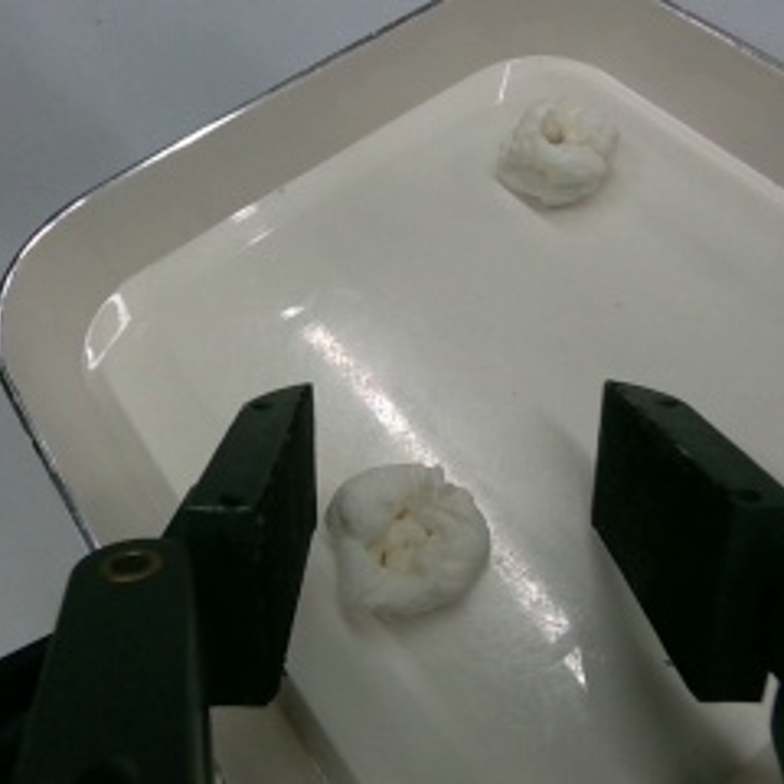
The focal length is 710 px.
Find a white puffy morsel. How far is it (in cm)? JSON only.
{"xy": [406, 521], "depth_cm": 10.8}
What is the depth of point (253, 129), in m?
0.146
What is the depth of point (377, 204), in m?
0.150
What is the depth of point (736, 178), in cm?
14.4
